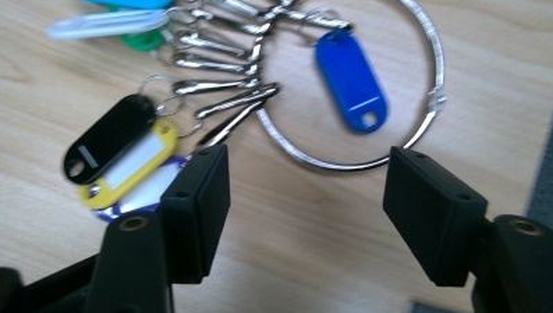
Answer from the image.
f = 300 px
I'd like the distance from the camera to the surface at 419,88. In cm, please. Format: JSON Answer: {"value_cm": 14}
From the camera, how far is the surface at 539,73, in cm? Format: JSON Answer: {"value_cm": 14}
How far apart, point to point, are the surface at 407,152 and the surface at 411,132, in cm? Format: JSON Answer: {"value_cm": 4}
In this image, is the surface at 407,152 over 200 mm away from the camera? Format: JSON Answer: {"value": false}
